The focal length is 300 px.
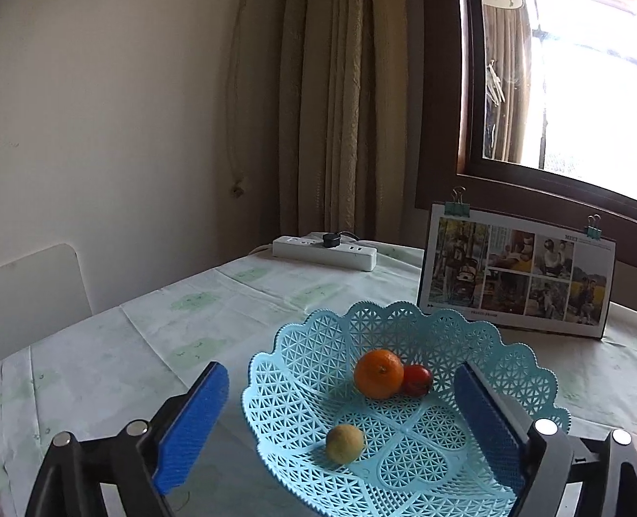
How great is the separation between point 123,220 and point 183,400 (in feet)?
2.20

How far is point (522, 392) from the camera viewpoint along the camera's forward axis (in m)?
0.17

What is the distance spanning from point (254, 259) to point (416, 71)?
2.248 feet

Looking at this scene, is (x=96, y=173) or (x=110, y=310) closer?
(x=110, y=310)

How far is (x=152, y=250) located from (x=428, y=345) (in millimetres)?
663

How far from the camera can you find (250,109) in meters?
0.77

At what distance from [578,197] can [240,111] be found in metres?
0.97

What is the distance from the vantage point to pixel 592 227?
28.1 centimetres

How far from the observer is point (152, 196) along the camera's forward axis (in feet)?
2.09

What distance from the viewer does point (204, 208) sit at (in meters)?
0.76

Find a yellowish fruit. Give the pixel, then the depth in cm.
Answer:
(344, 443), 15.9 cm

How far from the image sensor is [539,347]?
0.28m

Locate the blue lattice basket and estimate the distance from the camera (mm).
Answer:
(513, 354), 200 mm

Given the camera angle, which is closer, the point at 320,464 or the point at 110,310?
the point at 320,464

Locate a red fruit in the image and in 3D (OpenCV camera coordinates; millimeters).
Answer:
(416, 380), at (78, 97, 218)

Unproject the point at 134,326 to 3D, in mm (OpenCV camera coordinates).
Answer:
(-226, 78, 313)

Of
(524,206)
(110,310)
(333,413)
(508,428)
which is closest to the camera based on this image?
(508,428)

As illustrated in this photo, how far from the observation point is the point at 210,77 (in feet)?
2.15

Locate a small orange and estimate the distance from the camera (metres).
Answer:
(380, 374), 0.214 metres

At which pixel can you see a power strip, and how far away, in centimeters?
[324,253], 51.4 centimeters

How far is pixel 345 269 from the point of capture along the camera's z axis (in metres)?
0.50

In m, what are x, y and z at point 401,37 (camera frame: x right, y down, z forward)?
(0.210, -0.614, 0.638)
